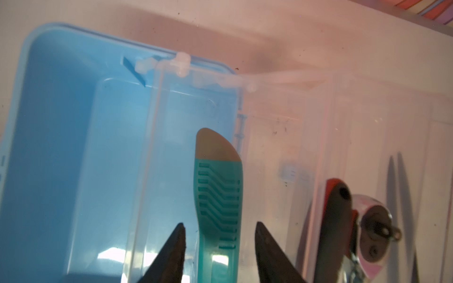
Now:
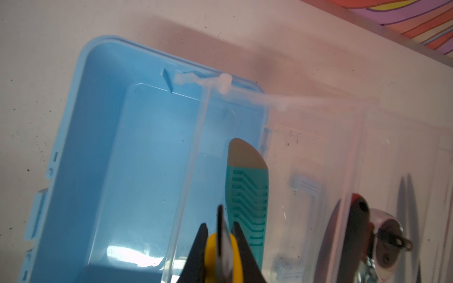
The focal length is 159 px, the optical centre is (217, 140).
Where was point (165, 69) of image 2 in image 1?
[125, 57]
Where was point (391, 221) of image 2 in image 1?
[378, 207]
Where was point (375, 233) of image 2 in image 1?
[358, 222]
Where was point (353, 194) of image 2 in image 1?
[331, 180]
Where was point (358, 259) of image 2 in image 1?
[341, 254]
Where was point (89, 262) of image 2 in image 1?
[69, 270]
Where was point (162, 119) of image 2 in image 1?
[136, 115]
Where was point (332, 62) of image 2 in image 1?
[319, 41]
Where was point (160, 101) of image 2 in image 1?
[133, 95]
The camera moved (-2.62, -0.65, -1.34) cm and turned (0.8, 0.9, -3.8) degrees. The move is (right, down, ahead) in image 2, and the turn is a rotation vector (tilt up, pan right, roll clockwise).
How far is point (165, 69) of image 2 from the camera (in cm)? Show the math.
Match in image 1: (125, 57)
Lens distortion: small
With the camera's turn undone = (125, 57) rotated by (-0.8, -0.9, 3.8) degrees = (128, 53)
Shift in x = 128 − 165 = -37 px
Pixels from centre = 128 − 217 = -89 px
Depth = (focal length × move right − pixels from centre × move ahead) / shift = (159 × (-2.62) − (-89) × (-1.34)) / (-37) = (-416.58 − 119.26) / (-37) = -535.84 / (-37) = 14.5 cm
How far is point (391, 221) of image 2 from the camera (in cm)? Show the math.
Match in image 1: (378, 207)
Lens distortion: small, but non-square pixels can throw off triangulation
Depth ≈ 9.7 cm
